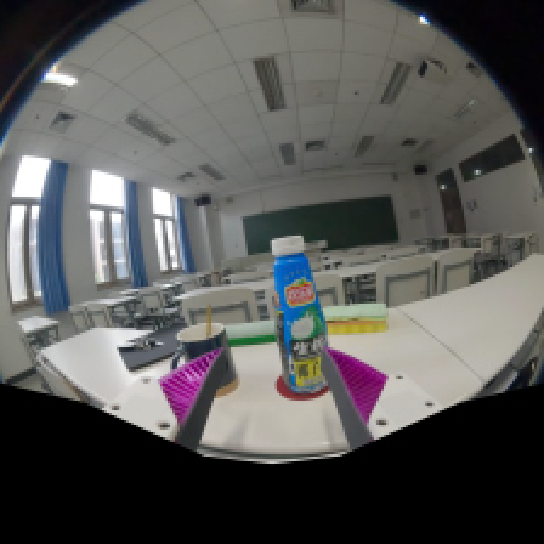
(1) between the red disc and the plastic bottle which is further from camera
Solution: red disc
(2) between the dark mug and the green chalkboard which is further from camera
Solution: green chalkboard
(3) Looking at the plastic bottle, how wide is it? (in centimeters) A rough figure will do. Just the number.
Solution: 5
